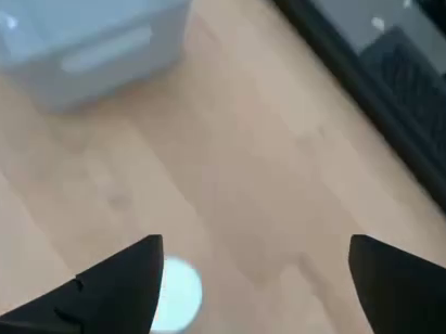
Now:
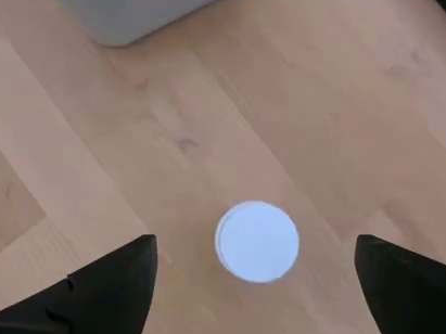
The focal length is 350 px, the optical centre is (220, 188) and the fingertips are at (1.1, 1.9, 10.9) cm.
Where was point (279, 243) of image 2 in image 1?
[179, 299]
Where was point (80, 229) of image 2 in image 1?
[8, 280]
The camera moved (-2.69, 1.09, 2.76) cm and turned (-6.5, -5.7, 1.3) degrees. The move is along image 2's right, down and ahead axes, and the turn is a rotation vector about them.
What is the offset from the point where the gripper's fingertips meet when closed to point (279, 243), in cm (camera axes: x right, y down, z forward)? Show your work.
Match in image 1: (179, 299)
Lens distortion: small
With the camera's turn undone = (179, 299) rotated by (6.5, 5.7, -1.3) degrees = (217, 257)
Shift in x = 217 - 279 = -62 px
Pixels from centre = 217 - 220 = -3 px
Depth = (focal length · move right - pixels from centre · move ahead) / shift = (350 · (-2.69) - (-3) · 2.76) / (-62) = (-941.5 - (-8.28)) / (-62) = -933.22 / (-62) = 15.1 cm
Right of the camera = (x - centre x) · depth / focal length = (279 - 220) · 15.1 / 350 = 2.5 cm
Down from the camera = (y - centre y) · depth / focal length = (243 - 188) · 15.1 / 350 = 2.4 cm
Offset = (right, down, depth) - fingertips = (2.5, 2.4, 15.1) - (1.1, 1.9, 10.9) = (1.4, 0.5, 4.2) cm
Would closing now pinch that exact spot? no
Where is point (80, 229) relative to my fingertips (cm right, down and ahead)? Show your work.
Match in image 1: (8, 280)
Lens distortion: small, but the shift is too small to rely on once the turn is undone
Estimated depth ≈ 22.2 cm
Right of the camera = (x - centre x) · depth / focal length = (80 - 220) · 22.2 / 350 = -8.9 cm
Down from the camera = (y - centre y) · depth / focal length = (229 - 188) · 22.2 / 350 = 2.6 cm
Offset = (right, down, depth) - fingertips = (-8.9, 2.6, 22.2) - (1.1, 1.9, 10.9) = (-10.0, 0.7, 11.3) cm
Would closing now pinch that exact spot? no
